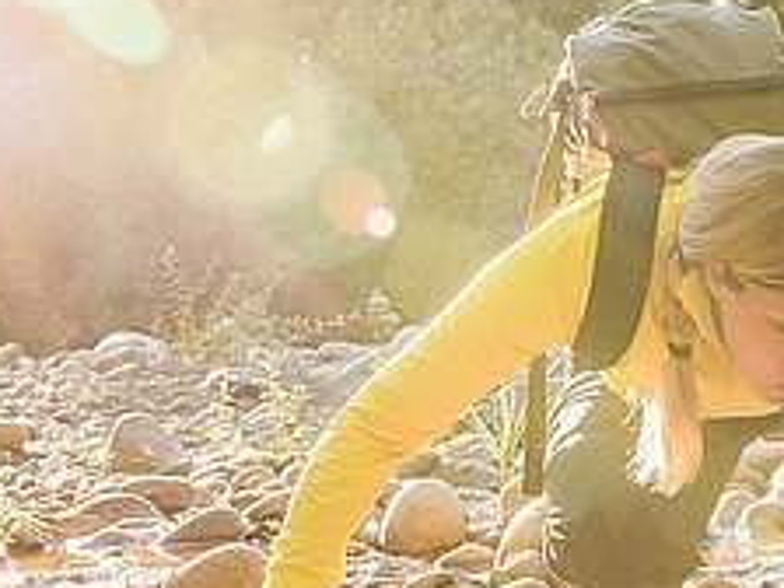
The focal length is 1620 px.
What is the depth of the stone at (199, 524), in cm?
549.6
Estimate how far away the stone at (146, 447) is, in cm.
690.8
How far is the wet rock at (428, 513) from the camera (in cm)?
523.8
